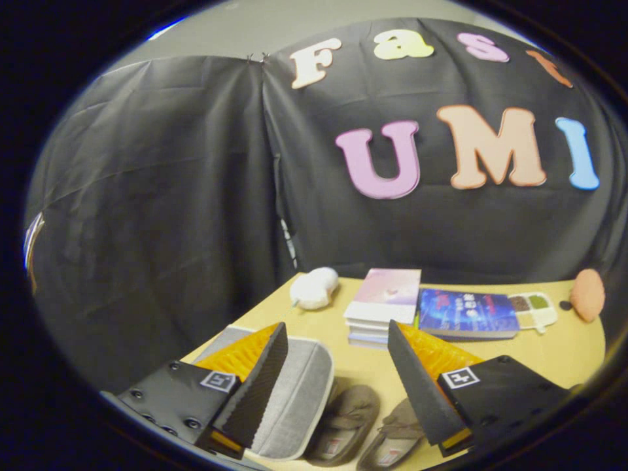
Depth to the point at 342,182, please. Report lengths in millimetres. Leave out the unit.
883
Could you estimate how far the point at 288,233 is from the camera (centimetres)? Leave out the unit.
108.6
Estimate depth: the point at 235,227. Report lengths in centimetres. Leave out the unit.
87.0
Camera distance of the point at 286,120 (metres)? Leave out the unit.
0.934
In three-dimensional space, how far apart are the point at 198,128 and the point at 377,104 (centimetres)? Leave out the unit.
73.9
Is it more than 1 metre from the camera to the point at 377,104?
No
